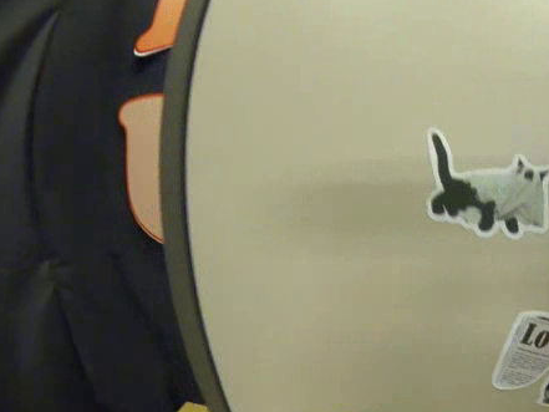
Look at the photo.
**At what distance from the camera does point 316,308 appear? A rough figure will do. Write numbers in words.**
Eight inches.

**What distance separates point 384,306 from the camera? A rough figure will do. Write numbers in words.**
Seven inches.

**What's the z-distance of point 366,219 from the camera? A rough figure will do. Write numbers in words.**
Seven inches.

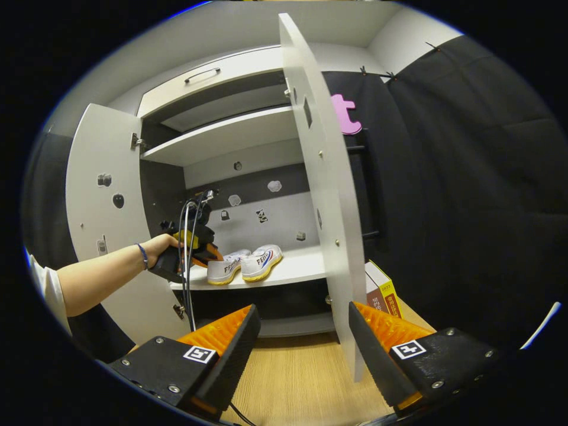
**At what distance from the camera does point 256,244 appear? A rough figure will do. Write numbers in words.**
Twenty-nine inches.

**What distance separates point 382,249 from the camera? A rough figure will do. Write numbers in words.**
Thirty inches.

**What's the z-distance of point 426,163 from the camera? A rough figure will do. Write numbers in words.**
Twenty-seven inches.

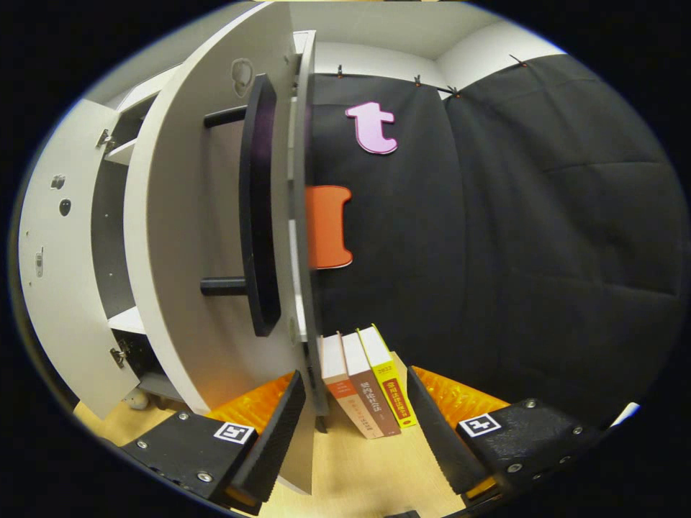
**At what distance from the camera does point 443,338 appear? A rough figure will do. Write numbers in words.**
Thirty-one inches.

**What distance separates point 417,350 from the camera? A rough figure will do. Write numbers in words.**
Thirty-one inches.

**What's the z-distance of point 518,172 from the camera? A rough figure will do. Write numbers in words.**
Twenty-two inches.

